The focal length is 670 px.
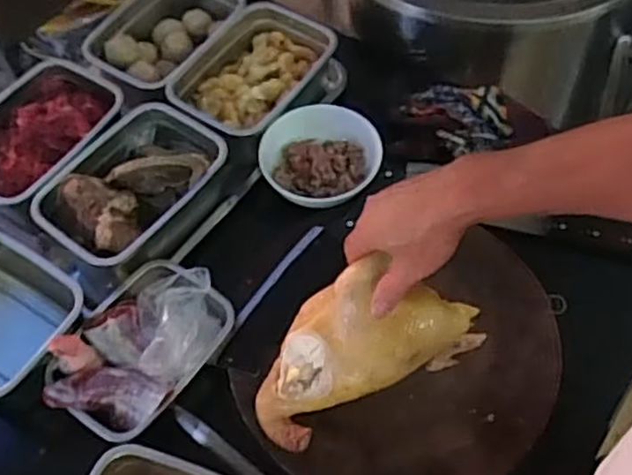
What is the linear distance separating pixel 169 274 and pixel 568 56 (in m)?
0.60

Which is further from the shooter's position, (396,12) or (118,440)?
(396,12)

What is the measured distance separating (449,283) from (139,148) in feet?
1.33

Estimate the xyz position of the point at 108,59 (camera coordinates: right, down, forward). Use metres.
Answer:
(-0.266, -0.228, 0.852)

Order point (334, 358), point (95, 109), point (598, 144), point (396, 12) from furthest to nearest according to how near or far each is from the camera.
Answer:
point (396, 12), point (95, 109), point (334, 358), point (598, 144)

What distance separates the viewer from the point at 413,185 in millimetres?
559

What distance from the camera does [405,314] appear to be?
622 millimetres

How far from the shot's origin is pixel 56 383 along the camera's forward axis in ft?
2.14

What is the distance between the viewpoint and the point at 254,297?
2.377 feet

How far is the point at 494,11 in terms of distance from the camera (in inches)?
33.80

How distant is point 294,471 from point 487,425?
191 millimetres

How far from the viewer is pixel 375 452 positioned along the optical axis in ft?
2.12

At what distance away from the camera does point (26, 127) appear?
2.594 feet

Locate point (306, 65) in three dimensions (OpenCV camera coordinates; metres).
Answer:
(-0.013, -0.223, 0.877)

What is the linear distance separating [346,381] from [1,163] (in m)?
0.48

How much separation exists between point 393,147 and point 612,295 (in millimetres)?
309

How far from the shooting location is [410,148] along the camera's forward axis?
0.86 m

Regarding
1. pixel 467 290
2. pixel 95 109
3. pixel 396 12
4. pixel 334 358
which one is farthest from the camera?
pixel 396 12

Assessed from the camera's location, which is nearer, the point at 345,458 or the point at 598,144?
the point at 598,144

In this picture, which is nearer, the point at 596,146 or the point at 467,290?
the point at 596,146

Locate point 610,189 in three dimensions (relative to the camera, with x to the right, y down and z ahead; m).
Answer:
(0.211, -0.034, 0.494)

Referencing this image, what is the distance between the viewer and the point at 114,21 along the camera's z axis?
2.867 feet

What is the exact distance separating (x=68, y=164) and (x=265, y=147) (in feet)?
0.77
